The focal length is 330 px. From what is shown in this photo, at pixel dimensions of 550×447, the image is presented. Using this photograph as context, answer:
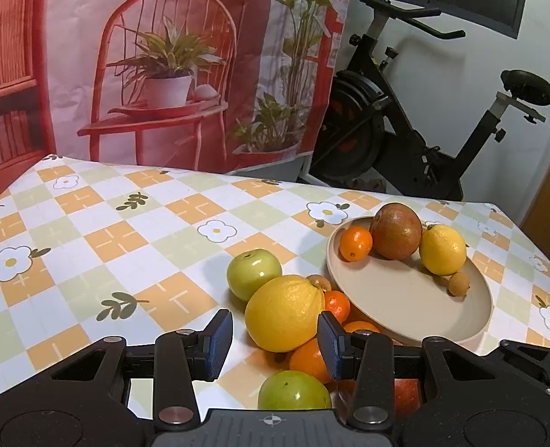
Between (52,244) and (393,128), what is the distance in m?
1.176

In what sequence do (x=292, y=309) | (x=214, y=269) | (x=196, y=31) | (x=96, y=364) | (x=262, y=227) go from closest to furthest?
(x=96, y=364) < (x=292, y=309) < (x=214, y=269) < (x=262, y=227) < (x=196, y=31)

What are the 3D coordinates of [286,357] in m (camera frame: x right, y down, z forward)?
(0.008, 0.098, 0.231)

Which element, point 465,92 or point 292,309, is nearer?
point 292,309

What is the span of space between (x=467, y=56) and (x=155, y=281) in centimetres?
138.2

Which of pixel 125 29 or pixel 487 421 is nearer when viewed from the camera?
pixel 487 421

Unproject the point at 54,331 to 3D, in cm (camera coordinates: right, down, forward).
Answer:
(-17.2, 8.1, 20.6)

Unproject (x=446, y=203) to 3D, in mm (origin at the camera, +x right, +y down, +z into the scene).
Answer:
(300, -38, 525)

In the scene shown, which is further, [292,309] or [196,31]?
[196,31]

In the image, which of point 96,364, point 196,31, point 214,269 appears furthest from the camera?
point 196,31

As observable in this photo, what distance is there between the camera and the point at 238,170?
42.10 inches

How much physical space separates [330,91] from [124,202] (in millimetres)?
1099

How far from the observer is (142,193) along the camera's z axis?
1.267ft

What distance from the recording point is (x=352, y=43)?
3.763ft

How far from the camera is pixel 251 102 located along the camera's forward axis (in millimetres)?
953

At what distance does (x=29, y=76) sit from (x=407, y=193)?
127.9cm

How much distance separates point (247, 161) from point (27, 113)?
70.2 cm

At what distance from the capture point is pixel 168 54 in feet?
2.235

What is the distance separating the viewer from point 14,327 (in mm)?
195

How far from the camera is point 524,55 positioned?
88.9 centimetres

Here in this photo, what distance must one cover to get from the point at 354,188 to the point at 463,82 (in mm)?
663

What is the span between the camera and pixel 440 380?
67 mm

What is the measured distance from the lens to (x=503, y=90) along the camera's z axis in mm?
998
